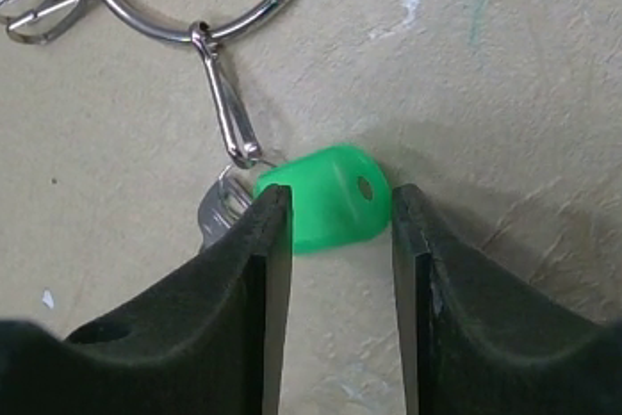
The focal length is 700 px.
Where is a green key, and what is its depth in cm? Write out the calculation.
Pixel: (341, 193)
Edges: (309, 156), (343, 244)
Apparent size = √((343 - 309)² + (244 - 156)²) = 94 px
True size ≈ 2.2 cm
Distance = focal length × true size / apparent size = 700 × 2.2 / 94 = 16.4 cm
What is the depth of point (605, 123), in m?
0.14
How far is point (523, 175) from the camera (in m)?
0.15
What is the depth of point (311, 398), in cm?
18.3
